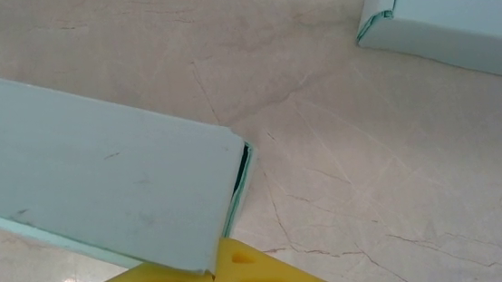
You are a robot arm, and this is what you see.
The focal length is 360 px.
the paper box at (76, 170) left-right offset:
left: 4 cm
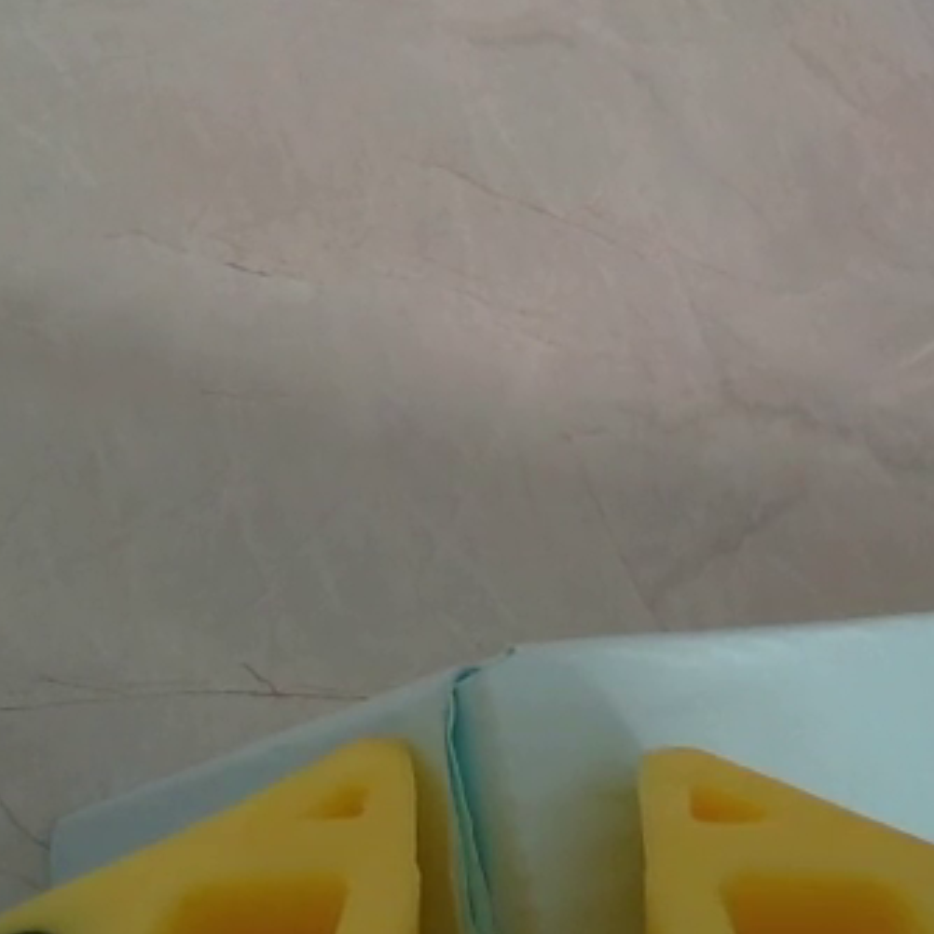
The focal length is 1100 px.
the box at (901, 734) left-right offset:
right: 4 cm
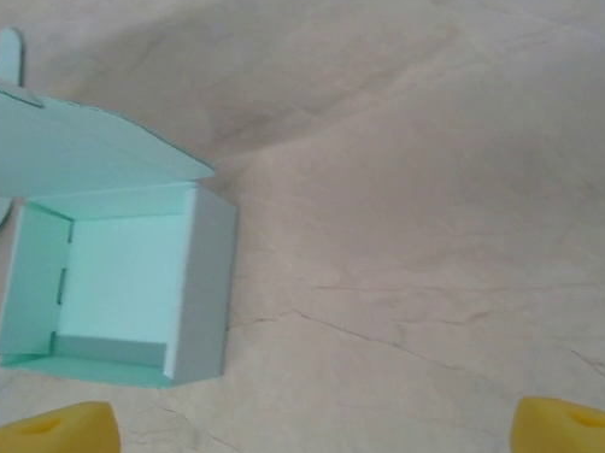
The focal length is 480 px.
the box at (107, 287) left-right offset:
left: 14 cm
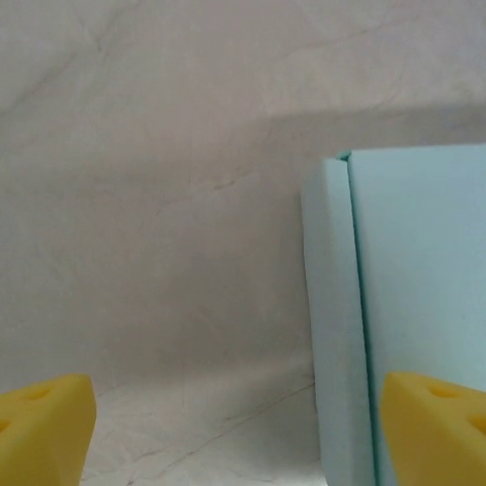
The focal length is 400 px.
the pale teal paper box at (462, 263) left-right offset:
right: 6 cm
